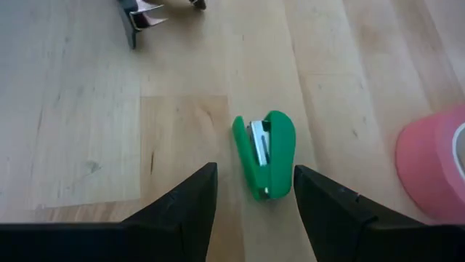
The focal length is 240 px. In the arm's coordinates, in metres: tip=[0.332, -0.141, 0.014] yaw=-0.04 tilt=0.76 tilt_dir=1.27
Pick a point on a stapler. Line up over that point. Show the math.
Stapler: pixel (265, 141)
Spot straight below the gripper: (256, 174)
Gap right in the image: about 0.002 m
Gap up in the image: about 0.014 m
Image right, in the arm's axes = (cos(yaw), sin(yaw)) = (cos(-0.04), sin(-0.04)) = (0.999, -0.040)
Image up, in the arm's axes = (-sin(yaw), cos(yaw)) = (0.040, 0.999)
Move = gap right * image right + gap up * image up = 0.002 * (0.999, -0.040) + 0.014 * (0.040, 0.999) = (0.003, 0.014) m
Target = tip + move = (0.332, -0.141) + (0.003, 0.014) = (0.335, -0.127) m
Distance to move = sqrt(0.003^2 + 0.014^2) = 0.014 m
Already lined up (within 0.02 m)? 0.014 < 0.02, so yes
